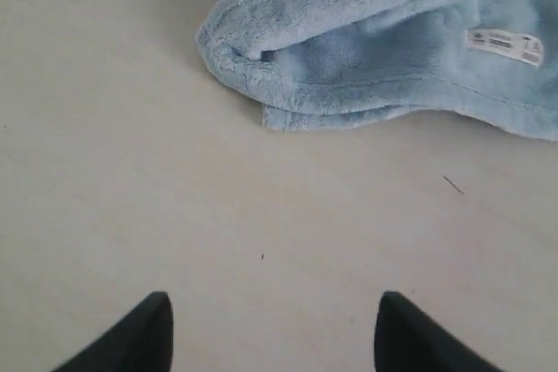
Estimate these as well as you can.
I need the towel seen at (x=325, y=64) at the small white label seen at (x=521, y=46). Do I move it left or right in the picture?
Right
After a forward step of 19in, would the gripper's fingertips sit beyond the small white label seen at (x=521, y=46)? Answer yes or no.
Yes
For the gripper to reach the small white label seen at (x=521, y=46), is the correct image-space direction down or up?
Up
